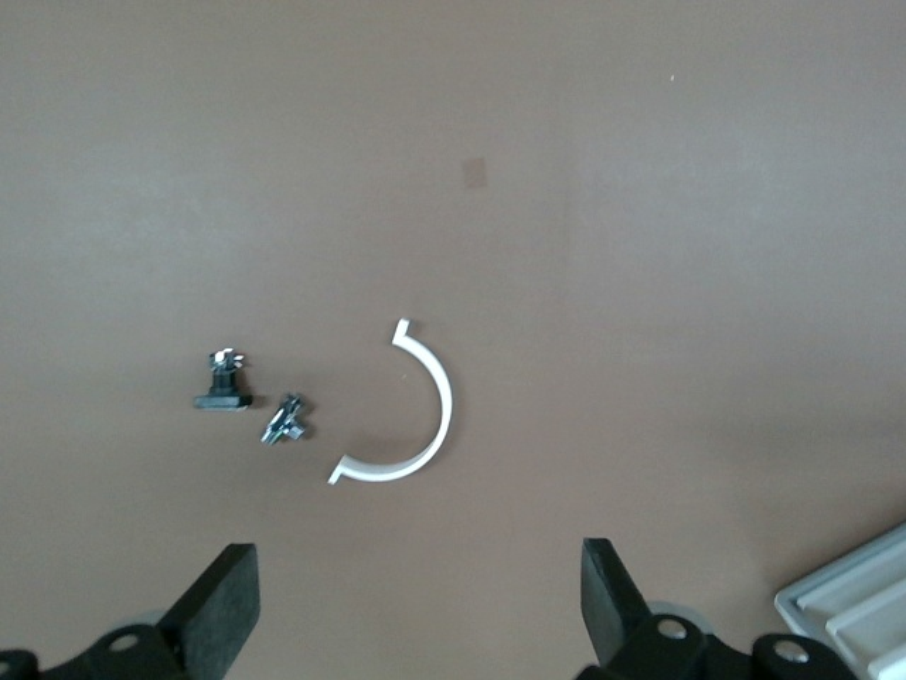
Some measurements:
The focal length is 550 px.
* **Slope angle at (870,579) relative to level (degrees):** 64
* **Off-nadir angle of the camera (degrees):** 8
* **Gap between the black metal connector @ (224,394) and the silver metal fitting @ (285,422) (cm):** 3
